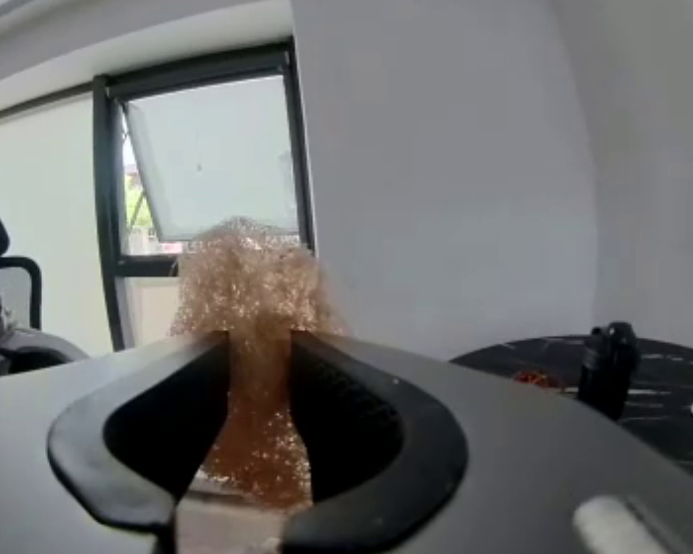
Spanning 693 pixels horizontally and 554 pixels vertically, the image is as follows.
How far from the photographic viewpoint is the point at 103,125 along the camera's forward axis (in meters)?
0.918

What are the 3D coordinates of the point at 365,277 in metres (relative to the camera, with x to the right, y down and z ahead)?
(0.057, 0.004, 0.940)

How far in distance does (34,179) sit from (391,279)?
1855 millimetres

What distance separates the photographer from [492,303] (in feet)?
3.323

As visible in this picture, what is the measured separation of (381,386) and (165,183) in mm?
1507

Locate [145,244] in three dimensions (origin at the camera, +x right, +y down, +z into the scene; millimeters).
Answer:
(-980, -116, 1260)

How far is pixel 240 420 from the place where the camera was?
115 millimetres

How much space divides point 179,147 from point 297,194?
0.659 metres

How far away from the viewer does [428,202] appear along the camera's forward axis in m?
0.909

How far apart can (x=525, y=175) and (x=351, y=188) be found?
587 mm

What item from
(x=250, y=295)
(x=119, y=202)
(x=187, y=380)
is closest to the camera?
(x=187, y=380)

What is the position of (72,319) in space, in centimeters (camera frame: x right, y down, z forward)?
(-138.5, 32.9, 119.0)

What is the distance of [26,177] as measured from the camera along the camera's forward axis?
982 mm

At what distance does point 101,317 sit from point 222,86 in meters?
1.311

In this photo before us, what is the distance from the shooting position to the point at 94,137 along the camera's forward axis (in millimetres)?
921

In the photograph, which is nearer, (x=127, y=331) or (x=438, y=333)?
(x=438, y=333)

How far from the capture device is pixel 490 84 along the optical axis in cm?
84.7

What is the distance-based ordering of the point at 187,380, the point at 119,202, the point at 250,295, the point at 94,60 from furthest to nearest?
the point at 119,202, the point at 94,60, the point at 250,295, the point at 187,380

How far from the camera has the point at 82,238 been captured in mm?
1101

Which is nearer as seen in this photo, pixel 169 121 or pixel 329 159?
pixel 329 159

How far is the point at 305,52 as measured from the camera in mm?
742

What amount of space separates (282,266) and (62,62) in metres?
1.481
